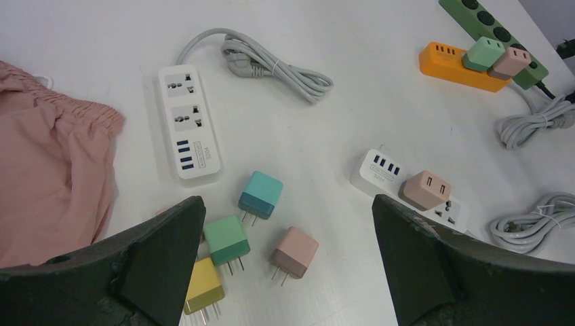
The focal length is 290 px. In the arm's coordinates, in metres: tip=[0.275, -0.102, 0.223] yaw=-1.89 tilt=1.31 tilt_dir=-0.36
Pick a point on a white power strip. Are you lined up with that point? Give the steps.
White power strip: pixel (192, 137)
Going straight down, the gripper lands at: (257, 255)
Offset right in the image ≈ -0.084 m
Offset up in the image ≈ 0.127 m
Image right, in the arm's axes = (cos(yaw), sin(yaw)) = (cos(-1.89), sin(-1.89)) = (-0.314, -0.949)
Image up, in the arm's axes = (-sin(yaw), cos(yaw)) = (0.949, -0.314)
Move = offset right * image right + offset up * image up = -0.084 * (-0.314, -0.949) + 0.127 * (0.949, -0.314) = (0.147, 0.040) m
Target = tip + move = (0.275, -0.102) + (0.147, 0.040) = (0.422, -0.062) m
Length of the move = sqrt(0.147^2 + 0.040^2) = 0.152 m
Lined up (within 0.02 m)? 0.152 >= 0.02, so no
